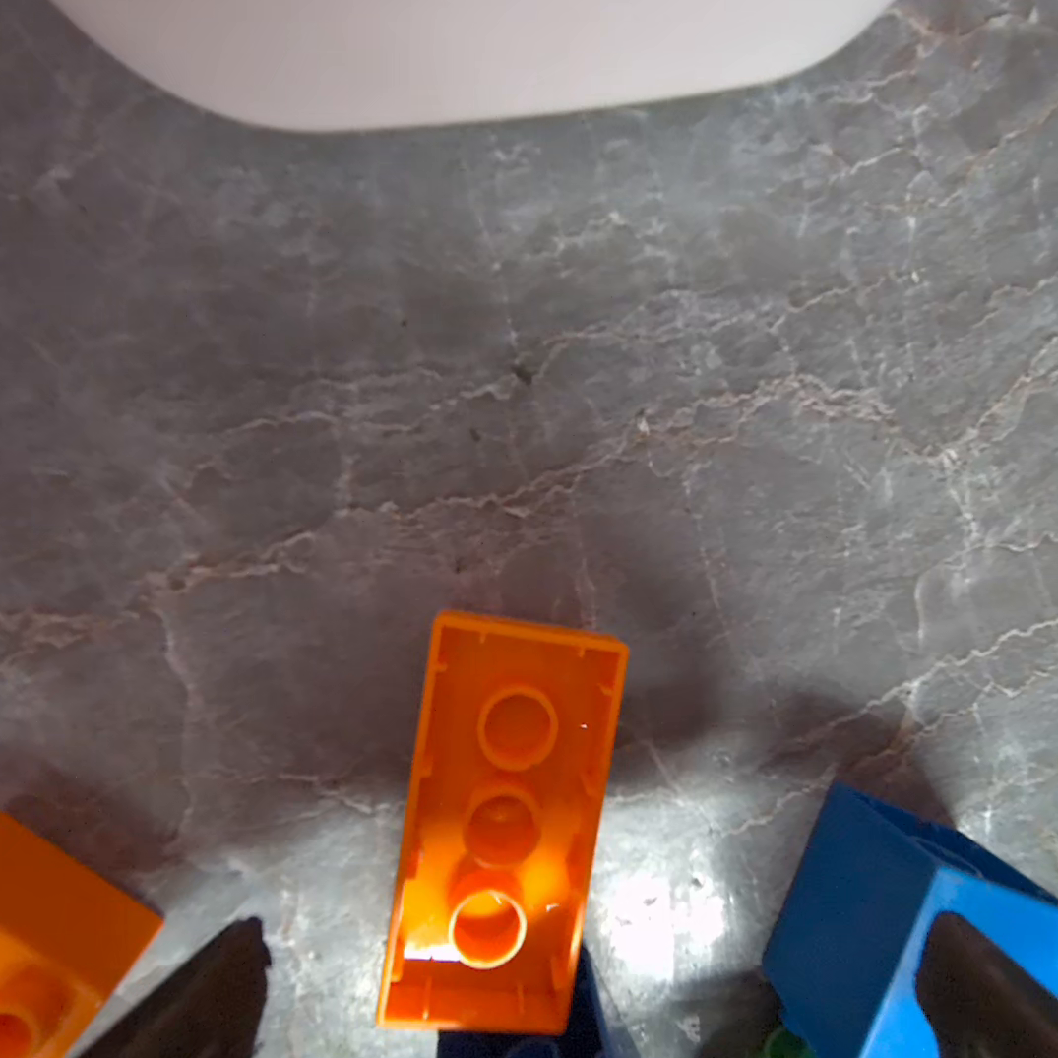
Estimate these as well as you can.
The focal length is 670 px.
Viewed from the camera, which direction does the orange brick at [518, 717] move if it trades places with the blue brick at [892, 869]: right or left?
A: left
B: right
B
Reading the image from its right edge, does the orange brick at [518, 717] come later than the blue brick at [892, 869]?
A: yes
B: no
A
